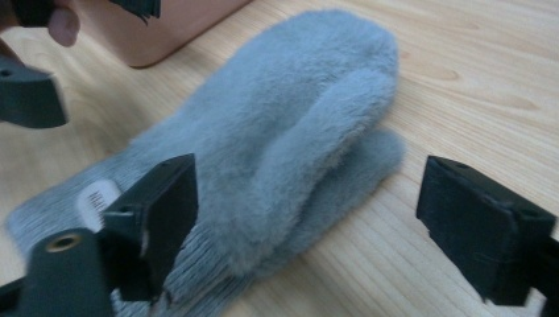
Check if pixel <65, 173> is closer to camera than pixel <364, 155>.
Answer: No
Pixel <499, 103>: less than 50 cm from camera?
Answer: Yes
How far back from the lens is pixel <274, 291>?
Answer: 14.8 cm
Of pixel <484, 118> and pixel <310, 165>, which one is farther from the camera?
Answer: Pixel <484, 118>
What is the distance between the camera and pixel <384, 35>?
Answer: 16.5 cm
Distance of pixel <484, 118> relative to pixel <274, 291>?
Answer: 17.2 cm
